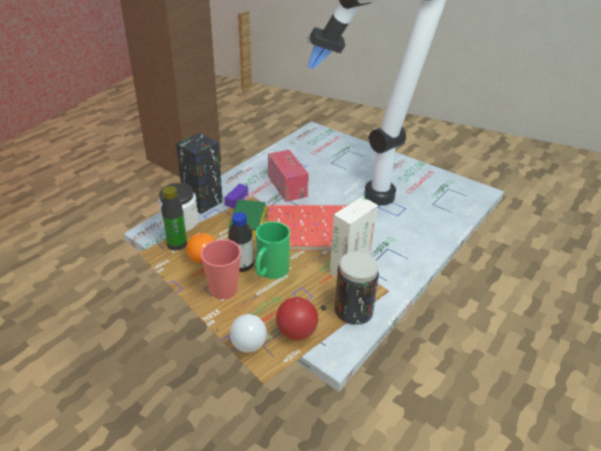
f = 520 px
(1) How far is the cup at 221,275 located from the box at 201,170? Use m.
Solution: 0.32
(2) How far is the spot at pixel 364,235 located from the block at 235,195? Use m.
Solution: 0.38
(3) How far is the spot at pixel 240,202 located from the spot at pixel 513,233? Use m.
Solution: 1.79
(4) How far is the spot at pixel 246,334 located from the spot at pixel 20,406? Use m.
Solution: 1.32
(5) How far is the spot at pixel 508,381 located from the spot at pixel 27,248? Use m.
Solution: 2.15
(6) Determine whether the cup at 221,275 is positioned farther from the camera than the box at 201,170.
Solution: no
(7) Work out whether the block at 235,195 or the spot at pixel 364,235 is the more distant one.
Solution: block at 235,195
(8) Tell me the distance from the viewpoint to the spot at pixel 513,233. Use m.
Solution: 2.64
